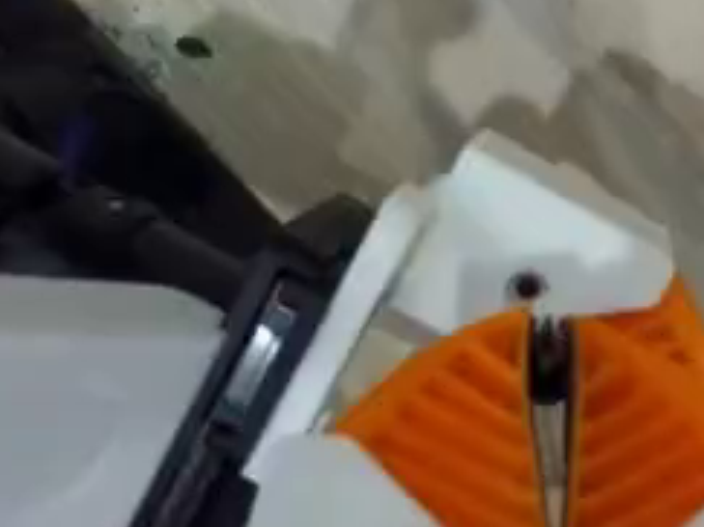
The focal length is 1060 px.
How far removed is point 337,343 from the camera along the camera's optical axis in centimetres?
22.4

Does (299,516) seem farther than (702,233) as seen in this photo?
No

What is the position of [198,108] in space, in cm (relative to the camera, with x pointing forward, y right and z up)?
(43.7, -5.9, 6.1)

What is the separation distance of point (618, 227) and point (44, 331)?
11.4 centimetres

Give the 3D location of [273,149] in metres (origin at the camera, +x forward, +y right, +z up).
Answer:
(0.431, -0.029, 0.045)

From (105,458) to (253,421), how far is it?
0.098 ft

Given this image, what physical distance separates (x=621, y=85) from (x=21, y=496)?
249 millimetres

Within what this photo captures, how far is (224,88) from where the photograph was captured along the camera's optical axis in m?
0.430

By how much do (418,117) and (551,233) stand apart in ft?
0.621

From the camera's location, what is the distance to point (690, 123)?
1.201 ft

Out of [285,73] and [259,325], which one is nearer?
[259,325]

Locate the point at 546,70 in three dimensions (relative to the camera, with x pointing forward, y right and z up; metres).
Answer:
(0.380, 0.070, 0.070)

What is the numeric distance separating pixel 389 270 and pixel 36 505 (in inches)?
3.20

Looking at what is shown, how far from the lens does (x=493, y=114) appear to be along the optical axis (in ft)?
1.288

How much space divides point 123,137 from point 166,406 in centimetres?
21.5

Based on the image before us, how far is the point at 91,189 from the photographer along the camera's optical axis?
262 millimetres

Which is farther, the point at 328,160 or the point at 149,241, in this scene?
the point at 328,160

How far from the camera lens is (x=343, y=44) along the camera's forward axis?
40.6cm

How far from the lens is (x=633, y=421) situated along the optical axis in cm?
14.0

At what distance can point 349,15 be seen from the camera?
40.1cm

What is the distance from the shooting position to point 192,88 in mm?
434

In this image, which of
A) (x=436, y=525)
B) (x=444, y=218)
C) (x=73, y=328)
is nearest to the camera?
(x=436, y=525)

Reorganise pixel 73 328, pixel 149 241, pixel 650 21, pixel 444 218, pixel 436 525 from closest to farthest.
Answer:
pixel 436 525 → pixel 73 328 → pixel 444 218 → pixel 149 241 → pixel 650 21
